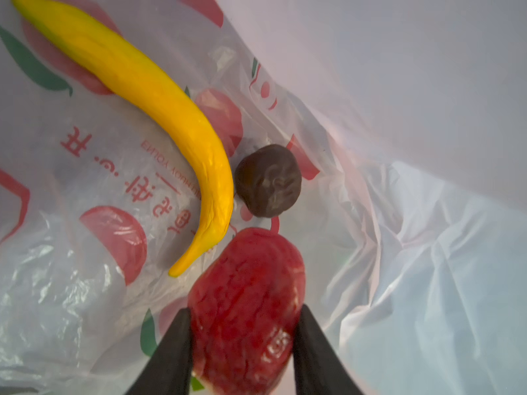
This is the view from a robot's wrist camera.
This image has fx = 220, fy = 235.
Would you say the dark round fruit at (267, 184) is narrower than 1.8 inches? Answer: no
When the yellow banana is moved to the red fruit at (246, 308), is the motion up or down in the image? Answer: down
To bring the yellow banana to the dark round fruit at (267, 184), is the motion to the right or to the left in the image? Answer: right
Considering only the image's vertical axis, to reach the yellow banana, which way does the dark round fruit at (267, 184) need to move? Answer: up
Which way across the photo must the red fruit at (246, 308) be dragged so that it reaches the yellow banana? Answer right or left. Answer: left
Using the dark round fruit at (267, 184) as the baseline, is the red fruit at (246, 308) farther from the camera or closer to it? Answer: closer
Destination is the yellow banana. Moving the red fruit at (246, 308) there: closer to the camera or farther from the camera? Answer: farther
